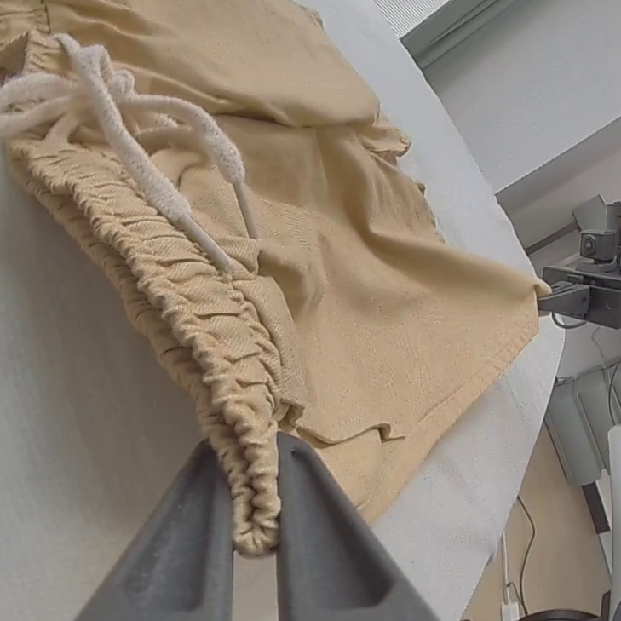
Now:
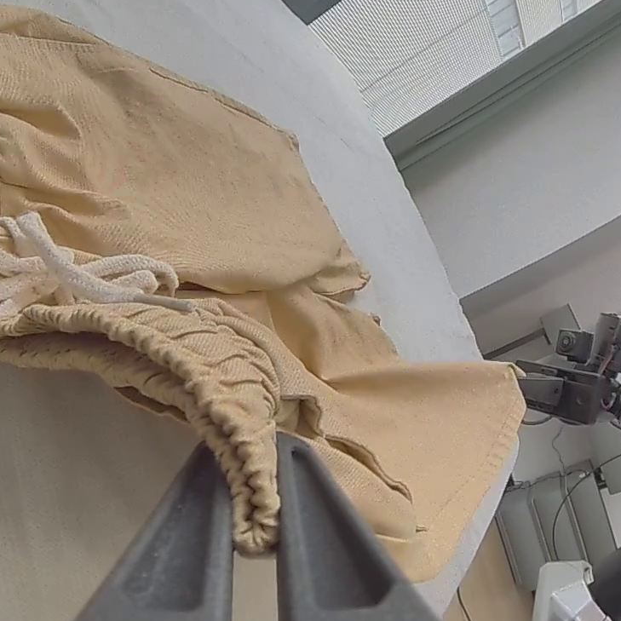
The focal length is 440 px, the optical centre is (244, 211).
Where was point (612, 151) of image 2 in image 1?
out of view
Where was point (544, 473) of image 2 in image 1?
[587, 368]
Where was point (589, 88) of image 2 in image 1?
out of view
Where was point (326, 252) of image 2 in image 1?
[369, 106]
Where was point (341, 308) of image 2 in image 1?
[386, 167]
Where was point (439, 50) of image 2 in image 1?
out of view
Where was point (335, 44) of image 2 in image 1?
out of view
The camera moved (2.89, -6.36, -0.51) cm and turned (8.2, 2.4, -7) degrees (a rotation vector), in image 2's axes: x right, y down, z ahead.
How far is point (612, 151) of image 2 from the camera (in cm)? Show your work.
In image 1: out of view, so can't triangulate
Depth ≈ 157.7 cm
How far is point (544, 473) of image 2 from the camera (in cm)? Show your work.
In image 1: (587, 368)
Lens distortion: too large to triangulate
Depth ≈ 185.0 cm
